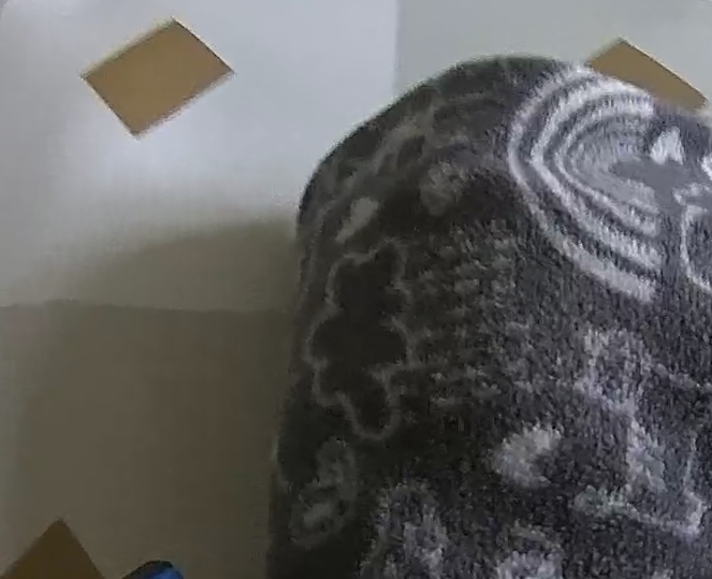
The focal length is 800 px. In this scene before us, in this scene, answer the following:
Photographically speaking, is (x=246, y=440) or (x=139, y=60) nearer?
(x=246, y=440)

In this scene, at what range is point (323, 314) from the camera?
0.549 ft

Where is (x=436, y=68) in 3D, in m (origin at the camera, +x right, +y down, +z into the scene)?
(0.027, -0.079, 0.278)

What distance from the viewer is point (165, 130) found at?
259mm

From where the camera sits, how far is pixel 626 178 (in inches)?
6.53

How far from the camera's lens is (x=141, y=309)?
0.732 feet

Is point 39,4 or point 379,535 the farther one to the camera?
point 39,4

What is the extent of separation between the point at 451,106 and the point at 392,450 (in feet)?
0.277

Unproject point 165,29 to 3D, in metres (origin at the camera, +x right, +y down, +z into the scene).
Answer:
(-0.073, -0.100, 0.290)

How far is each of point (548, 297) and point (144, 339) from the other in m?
0.118

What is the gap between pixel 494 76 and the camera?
18.6cm

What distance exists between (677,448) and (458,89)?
3.91 inches

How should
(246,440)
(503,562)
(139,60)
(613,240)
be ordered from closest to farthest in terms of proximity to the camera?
1. (503,562)
2. (613,240)
3. (246,440)
4. (139,60)

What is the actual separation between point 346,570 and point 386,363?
0.039 meters

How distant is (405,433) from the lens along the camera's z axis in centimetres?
14.3

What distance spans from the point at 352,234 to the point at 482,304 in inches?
1.48

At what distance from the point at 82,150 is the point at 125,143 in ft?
0.050

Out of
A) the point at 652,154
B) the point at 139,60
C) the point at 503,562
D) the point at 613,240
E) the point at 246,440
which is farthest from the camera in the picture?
the point at 139,60

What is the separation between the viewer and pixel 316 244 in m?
0.187

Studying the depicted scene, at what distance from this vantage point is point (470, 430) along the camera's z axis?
0.454ft

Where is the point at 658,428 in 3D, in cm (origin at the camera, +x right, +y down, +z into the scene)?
(5.5, 2.4, 13.6)

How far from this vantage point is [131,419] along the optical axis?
8.10 inches
